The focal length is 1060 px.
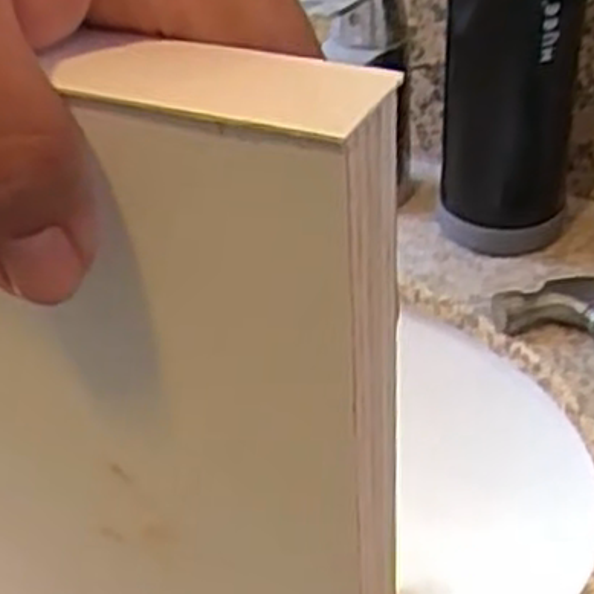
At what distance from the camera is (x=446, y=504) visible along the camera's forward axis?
0.698 m

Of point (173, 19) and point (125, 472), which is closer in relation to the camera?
point (173, 19)

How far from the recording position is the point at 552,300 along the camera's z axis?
2.009 ft

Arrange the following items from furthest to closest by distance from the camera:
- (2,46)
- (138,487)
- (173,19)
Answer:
(138,487) > (173,19) > (2,46)

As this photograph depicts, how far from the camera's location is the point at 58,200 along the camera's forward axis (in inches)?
6.64

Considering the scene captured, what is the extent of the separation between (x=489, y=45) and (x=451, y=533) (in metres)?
0.312

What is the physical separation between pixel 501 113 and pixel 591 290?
123 millimetres

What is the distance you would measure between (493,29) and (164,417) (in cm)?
47.9

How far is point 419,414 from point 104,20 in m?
0.543

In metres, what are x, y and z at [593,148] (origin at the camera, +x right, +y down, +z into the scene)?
(0.195, -0.098, 0.702)

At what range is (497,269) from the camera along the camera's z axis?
66.7 centimetres

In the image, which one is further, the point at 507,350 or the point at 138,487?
the point at 507,350

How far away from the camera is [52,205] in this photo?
0.169 meters

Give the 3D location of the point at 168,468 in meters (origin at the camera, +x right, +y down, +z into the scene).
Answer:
(-0.027, 0.036, 0.223)

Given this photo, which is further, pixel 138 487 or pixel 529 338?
pixel 529 338

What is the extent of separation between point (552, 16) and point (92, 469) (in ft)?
1.446

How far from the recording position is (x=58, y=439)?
0.771 feet

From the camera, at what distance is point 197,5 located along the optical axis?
0.172m

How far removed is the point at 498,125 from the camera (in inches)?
25.91

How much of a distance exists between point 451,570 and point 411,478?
6.4cm

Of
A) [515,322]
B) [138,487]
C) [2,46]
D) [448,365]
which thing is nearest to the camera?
[2,46]

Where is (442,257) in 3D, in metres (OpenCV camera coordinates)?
(0.093, -0.025, 0.683)

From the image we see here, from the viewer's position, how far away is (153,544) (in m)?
0.241
